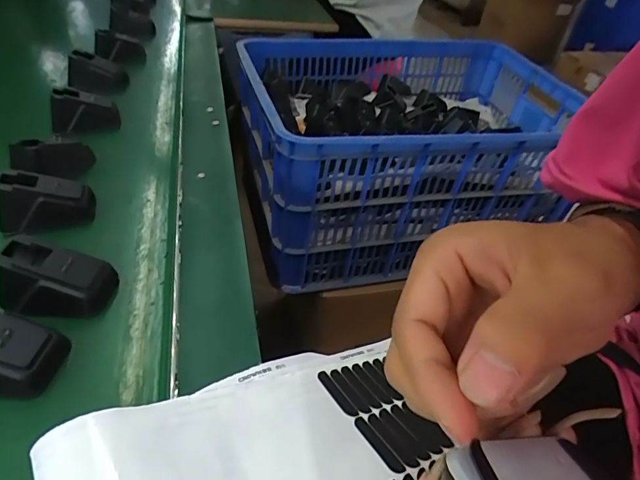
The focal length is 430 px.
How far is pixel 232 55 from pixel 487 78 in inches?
22.02

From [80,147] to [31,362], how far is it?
24.4 centimetres

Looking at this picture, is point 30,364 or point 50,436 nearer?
point 50,436

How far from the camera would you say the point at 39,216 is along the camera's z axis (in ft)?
1.139

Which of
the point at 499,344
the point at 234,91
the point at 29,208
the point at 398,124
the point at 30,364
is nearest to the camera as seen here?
the point at 499,344

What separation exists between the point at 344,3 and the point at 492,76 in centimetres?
65.2

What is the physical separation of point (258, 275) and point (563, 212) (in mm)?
871

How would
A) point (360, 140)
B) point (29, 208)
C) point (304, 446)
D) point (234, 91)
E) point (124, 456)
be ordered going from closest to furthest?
point (124, 456) < point (304, 446) < point (29, 208) < point (360, 140) < point (234, 91)

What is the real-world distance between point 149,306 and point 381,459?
185 millimetres

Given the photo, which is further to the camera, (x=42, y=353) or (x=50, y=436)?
(x=42, y=353)

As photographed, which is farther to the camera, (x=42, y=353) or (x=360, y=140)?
(x=360, y=140)

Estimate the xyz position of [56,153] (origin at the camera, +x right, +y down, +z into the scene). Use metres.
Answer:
(-0.241, -0.079, 0.390)

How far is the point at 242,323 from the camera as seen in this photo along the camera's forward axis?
0.961 feet

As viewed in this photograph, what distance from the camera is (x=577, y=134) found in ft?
1.086

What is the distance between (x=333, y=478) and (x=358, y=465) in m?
0.015

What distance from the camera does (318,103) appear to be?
785 millimetres

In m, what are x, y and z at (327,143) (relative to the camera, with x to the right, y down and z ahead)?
(0.010, -0.125, 0.551)

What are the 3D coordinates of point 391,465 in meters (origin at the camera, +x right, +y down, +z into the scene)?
(0.036, 0.114, 0.217)

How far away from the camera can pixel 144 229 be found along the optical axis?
1.178 feet

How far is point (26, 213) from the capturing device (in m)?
0.346

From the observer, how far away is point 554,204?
0.768 meters

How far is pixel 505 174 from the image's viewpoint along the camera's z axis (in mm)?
692

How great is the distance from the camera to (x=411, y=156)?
61.9cm
